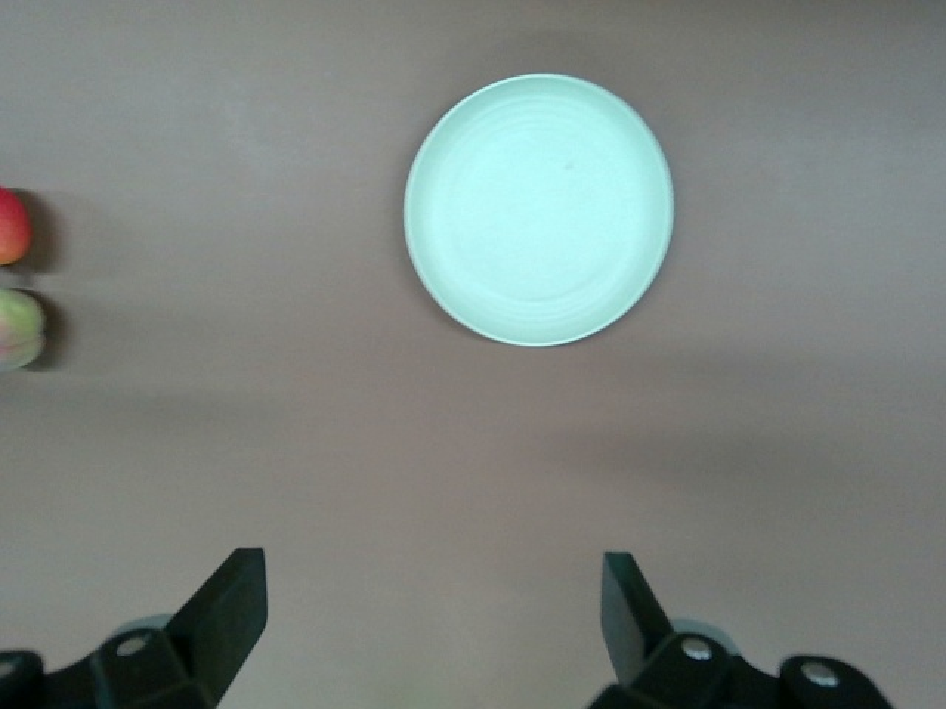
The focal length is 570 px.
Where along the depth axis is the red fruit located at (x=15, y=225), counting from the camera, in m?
0.494 m.

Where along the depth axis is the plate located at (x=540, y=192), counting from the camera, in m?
0.499 m.

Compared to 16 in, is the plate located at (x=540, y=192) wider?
No.

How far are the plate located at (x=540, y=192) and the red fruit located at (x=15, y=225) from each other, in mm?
458 mm.

